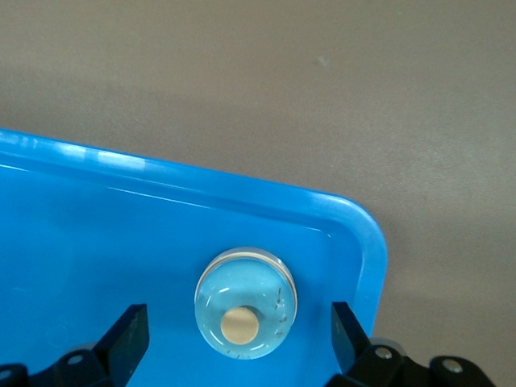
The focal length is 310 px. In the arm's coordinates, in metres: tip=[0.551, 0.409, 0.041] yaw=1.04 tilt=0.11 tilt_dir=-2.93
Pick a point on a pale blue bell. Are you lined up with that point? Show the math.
Pale blue bell: at (246, 301)
Where the gripper would land: (239, 308)
Gap right in the picture: about 0.004 m
Gap up in the picture: about 0.003 m
Picture right, in the arm's axes = (cos(yaw), sin(yaw)) = (cos(1.04), sin(1.04)) = (0.506, 0.862)
Picture up, in the arm's axes = (-sin(yaw), cos(yaw)) = (-0.862, 0.506)
Move = gap right * picture right + gap up * picture up = 0.004 * (0.506, 0.862) + 0.003 * (-0.862, 0.506) = (-0.001, 0.005) m
Goal = tip + move = (0.551, 0.409) + (-0.001, 0.005) = (0.550, 0.414) m
Length of the move = sqrt((-0.001)^2 + 0.005^2) = 0.005 m
Lined up (within 0.02 m)? 0.005 < 0.02, so yes
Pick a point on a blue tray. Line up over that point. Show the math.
Blue tray: at (97, 242)
Where the gripper would land: (239, 308)
Gap right in the picture: about -0.100 m
Gap up in the picture: about 0.028 m
Picture right, in the arm's axes = (cos(yaw), sin(yaw)) = (cos(1.04), sin(1.04)) = (0.506, 0.862)
Picture up, in the arm's axes = (-sin(yaw), cos(yaw)) = (-0.862, 0.506)
Move = gap right * picture right + gap up * picture up = -0.100 * (0.506, 0.862) + 0.028 * (-0.862, 0.506) = (-0.075, -0.072) m
Goal = tip + move = (0.551, 0.409) + (-0.075, -0.072) = (0.476, 0.337) m
Length of the move = sqrt((-0.075)^2 + (-0.072)^2) = 0.104 m
Already lined up (within 0.02 m)? 0.104 >= 0.02, so no
